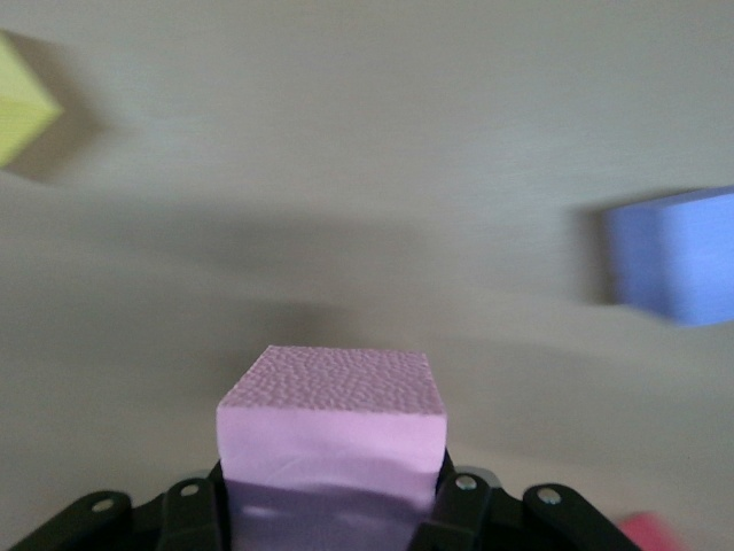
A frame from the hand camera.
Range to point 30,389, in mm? 304mm
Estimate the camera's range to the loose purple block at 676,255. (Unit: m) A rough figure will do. 0.21m
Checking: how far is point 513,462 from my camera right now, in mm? 281mm
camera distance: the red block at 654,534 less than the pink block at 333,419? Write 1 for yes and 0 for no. 0
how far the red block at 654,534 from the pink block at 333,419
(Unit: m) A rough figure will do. 0.27m
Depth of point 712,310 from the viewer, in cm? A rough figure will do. 21cm
